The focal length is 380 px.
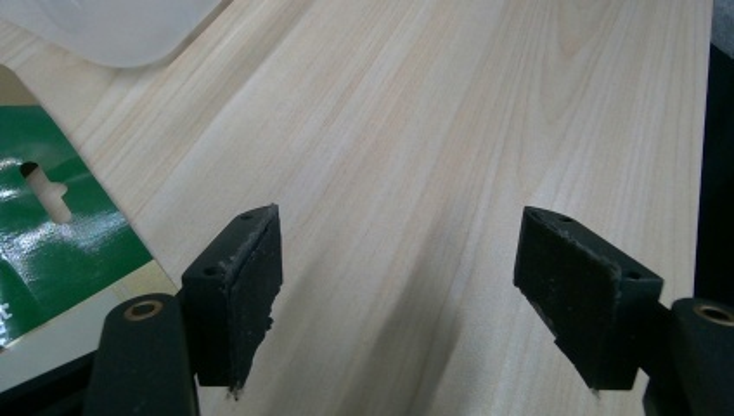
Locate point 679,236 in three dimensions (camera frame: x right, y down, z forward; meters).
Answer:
(0.123, 0.011, 0.147)

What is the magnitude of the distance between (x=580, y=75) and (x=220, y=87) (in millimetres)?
161

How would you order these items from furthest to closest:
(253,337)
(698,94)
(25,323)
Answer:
1. (698,94)
2. (25,323)
3. (253,337)

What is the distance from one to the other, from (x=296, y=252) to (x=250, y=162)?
39 mm

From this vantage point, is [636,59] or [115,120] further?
[636,59]

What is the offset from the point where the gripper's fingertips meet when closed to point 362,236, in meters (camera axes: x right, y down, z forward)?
(-0.011, 0.002, 0.018)

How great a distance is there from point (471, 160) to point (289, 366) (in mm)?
100

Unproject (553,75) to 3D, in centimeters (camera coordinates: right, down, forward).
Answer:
(8.6, -6.1, 17.2)

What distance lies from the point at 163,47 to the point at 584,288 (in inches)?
6.14

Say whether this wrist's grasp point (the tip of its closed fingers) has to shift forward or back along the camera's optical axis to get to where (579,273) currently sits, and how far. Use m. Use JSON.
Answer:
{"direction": "back", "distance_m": 0.039}

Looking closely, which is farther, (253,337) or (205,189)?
(205,189)

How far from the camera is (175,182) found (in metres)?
0.131

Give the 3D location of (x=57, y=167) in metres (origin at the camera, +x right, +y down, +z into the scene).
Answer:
(-0.103, -0.014, 0.124)

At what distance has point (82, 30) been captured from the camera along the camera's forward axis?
144 mm

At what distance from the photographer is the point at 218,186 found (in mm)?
132

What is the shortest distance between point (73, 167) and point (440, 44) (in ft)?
0.502

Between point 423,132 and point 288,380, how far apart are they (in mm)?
102

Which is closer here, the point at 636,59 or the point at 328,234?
the point at 328,234

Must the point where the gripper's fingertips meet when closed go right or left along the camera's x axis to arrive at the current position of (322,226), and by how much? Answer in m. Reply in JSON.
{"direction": "left", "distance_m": 0.025}

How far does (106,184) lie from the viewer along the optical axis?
0.128m

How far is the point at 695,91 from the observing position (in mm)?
180

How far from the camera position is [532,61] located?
17.4 cm

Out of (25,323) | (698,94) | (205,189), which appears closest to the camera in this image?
(25,323)

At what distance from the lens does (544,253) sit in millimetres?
85

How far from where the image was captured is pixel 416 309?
0.408 feet

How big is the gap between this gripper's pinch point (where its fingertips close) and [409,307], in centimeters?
2.8

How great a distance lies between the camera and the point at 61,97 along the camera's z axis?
138 mm
